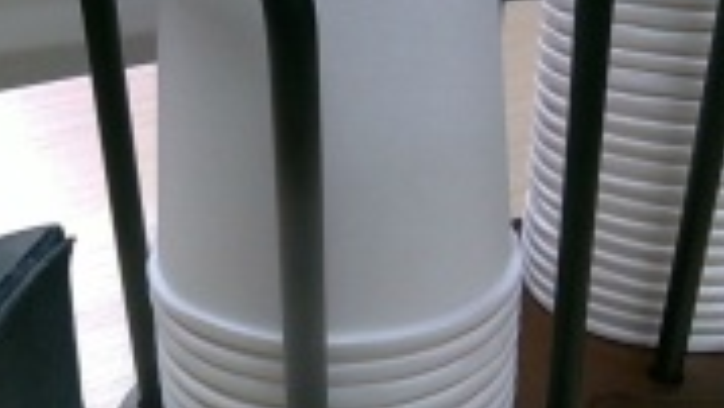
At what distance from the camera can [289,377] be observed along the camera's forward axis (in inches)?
5.35

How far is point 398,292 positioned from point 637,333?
0.098 meters

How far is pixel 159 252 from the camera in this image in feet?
0.554

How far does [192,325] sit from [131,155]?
0.128 feet

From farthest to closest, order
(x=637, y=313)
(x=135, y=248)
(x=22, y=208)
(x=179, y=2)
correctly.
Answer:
(x=22, y=208) → (x=637, y=313) → (x=135, y=248) → (x=179, y=2)

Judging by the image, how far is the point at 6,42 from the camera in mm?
1599

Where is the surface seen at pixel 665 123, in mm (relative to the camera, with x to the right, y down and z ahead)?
(68, -18, 201)

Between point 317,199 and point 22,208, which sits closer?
point 317,199

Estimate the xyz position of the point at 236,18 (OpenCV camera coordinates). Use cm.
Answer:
(-2.0, -2.9, 13.6)

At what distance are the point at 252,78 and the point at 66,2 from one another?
1647 millimetres

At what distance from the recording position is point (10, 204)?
342 millimetres

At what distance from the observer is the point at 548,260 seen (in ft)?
0.776

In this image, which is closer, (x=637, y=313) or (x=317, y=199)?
(x=317, y=199)

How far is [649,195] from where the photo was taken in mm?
208

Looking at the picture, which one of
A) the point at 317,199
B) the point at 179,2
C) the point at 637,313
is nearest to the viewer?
the point at 317,199

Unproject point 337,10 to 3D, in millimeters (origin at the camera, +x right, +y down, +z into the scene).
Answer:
(-4, -29, 132)

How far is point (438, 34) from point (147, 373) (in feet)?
0.331

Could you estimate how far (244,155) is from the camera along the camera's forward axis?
0.466 ft

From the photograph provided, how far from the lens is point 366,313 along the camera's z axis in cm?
14.8

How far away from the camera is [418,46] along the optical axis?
5.39 inches

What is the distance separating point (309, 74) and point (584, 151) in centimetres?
6.9

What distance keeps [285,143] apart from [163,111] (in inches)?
1.78

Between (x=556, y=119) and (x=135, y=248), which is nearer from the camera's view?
(x=135, y=248)
